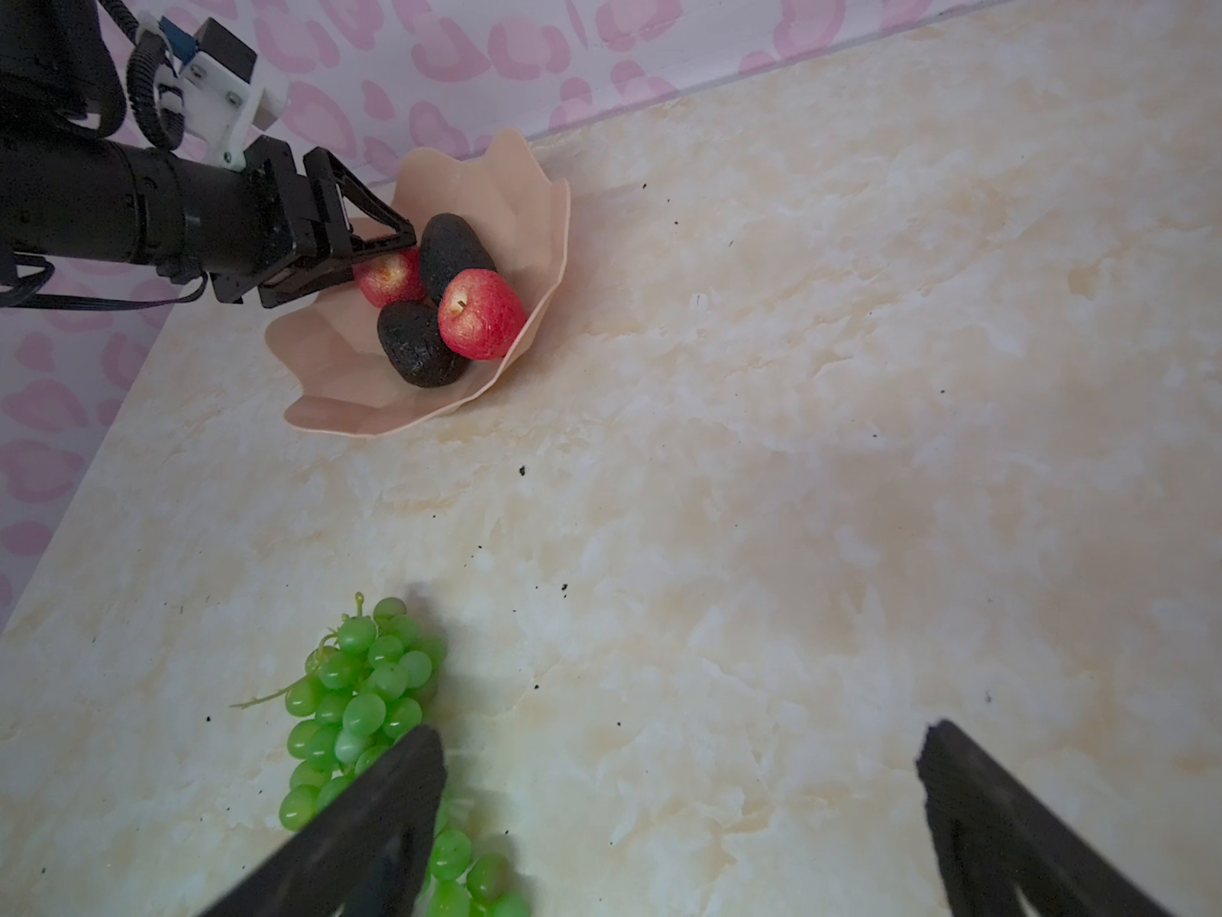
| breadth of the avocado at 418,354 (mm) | 38 |
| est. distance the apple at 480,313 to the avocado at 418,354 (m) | 0.057 |
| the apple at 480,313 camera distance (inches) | 13.2 |
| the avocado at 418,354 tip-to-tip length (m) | 0.068 |
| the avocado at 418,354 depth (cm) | 35.4 |
